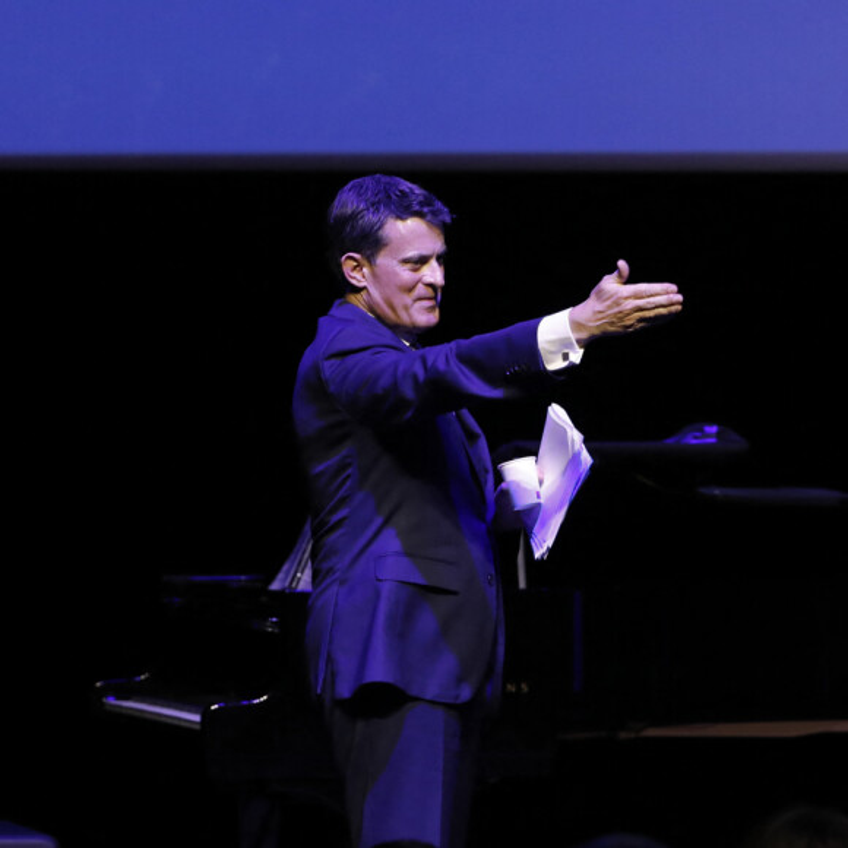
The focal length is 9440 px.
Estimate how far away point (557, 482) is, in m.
16.257
